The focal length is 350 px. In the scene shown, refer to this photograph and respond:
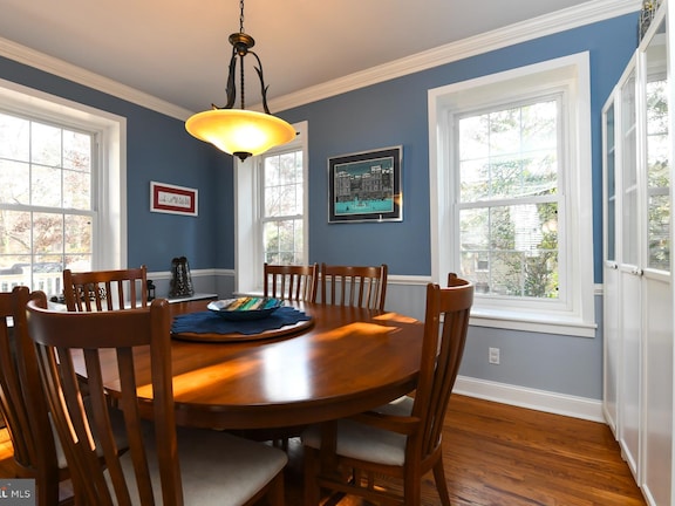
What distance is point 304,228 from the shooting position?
3.39 metres

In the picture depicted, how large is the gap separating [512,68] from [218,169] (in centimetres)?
297

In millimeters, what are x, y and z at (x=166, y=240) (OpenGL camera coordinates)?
(-1717, 124, -3503)

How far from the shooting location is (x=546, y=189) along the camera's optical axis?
254cm

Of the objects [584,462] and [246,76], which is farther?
[246,76]

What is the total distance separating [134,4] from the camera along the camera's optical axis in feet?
6.86

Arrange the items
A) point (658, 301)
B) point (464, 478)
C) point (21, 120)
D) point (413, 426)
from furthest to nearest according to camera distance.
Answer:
point (21, 120)
point (464, 478)
point (658, 301)
point (413, 426)

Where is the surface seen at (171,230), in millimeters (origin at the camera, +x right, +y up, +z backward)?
(-1690, 233, -3546)

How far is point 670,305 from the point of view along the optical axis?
3.93 feet

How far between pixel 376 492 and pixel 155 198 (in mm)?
3208

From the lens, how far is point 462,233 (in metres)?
2.86

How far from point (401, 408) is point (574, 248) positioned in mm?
1780

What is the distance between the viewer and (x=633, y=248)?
1.64 metres

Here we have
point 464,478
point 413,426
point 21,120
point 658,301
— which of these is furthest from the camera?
point 21,120

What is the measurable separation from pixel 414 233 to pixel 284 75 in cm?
175

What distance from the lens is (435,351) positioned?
104cm

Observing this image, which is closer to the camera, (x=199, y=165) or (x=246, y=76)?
(x=246, y=76)

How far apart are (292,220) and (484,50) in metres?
2.19

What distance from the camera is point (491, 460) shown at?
5.90 ft

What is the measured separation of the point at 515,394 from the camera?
8.01 ft

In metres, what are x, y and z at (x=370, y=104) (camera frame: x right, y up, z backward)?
(0.28, 1.27, -3.04)

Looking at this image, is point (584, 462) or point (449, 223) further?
point (449, 223)

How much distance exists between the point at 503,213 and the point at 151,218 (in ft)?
10.2
